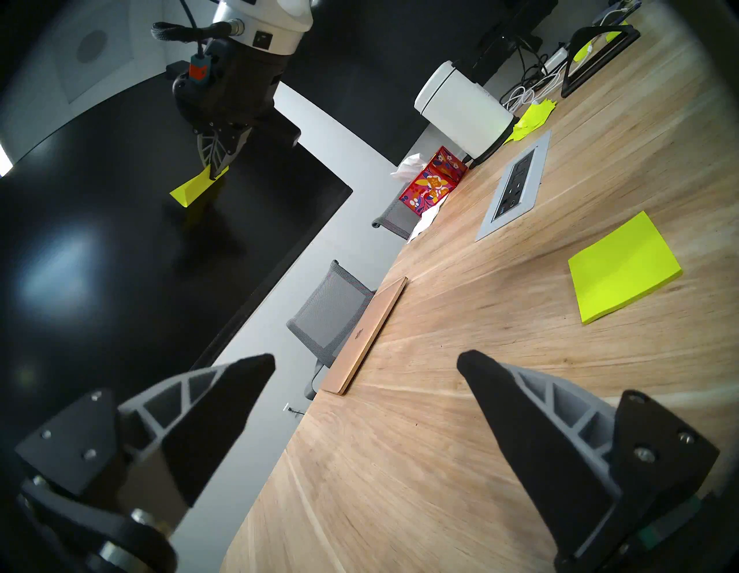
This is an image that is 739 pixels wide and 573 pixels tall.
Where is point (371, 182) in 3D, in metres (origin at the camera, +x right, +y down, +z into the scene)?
(0.031, -0.970, 2.618)

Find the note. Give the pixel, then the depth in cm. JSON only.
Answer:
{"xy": [195, 186], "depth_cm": 30.3}

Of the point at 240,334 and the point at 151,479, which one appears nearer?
the point at 151,479

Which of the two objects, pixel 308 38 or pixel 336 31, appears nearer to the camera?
pixel 336 31

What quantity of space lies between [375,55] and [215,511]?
305.8 cm

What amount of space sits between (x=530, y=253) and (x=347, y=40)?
4.229ft

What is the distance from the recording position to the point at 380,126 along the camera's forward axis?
1.347m

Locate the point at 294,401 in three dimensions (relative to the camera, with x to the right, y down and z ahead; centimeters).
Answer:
(-62.7, 99.0, 230.7)

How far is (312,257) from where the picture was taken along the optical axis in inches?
100.35

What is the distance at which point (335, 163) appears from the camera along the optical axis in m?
2.568

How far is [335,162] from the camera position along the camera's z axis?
2.565 m

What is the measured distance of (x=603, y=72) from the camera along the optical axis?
39.0 cm

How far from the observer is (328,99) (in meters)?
1.347

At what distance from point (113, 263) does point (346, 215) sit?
2446mm

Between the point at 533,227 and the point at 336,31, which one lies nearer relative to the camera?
the point at 533,227

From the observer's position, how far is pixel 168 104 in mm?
344

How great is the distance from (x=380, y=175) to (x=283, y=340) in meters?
1.752

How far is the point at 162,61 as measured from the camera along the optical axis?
5.452ft
